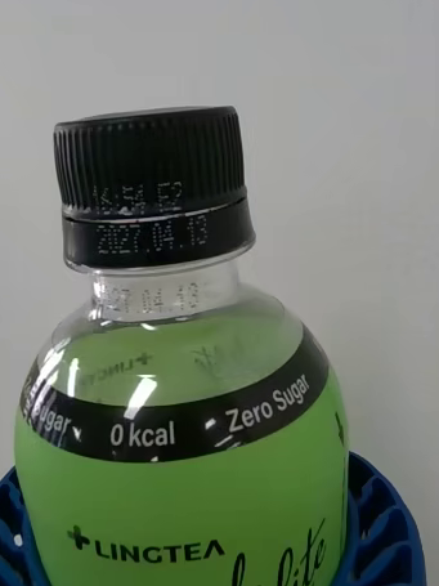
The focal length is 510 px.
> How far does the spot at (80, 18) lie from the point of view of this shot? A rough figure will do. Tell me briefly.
From where the picture was taken, the spot at (80, 18) is about 24 cm away.
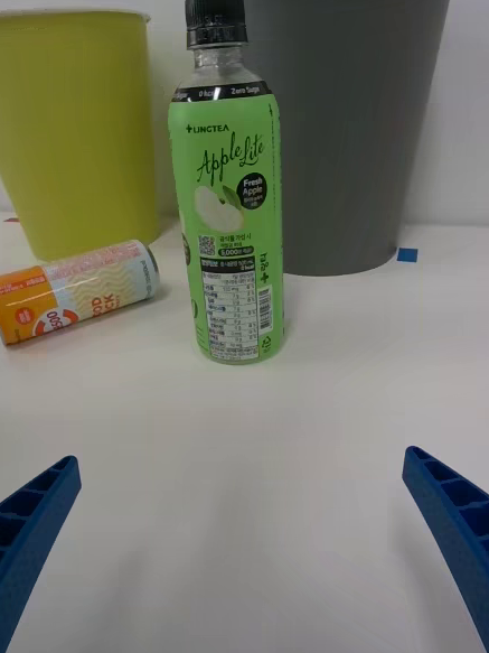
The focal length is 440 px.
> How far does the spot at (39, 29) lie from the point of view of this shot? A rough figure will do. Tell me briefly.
From where the picture was taken, the spot at (39, 29) is about 36 cm away.
